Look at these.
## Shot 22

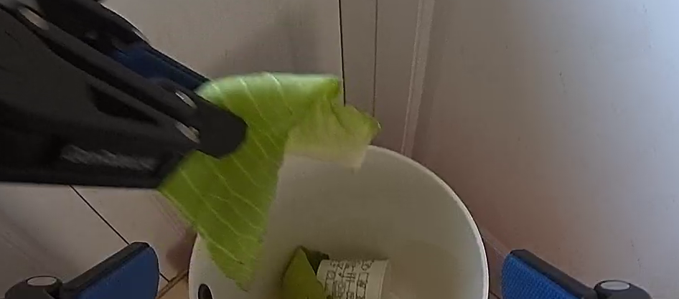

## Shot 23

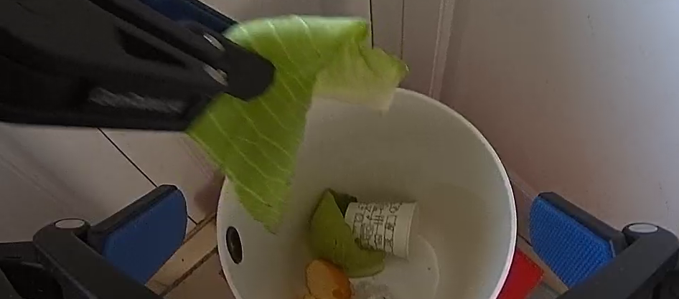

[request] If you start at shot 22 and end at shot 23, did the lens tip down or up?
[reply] down
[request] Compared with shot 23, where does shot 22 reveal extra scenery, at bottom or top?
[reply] top
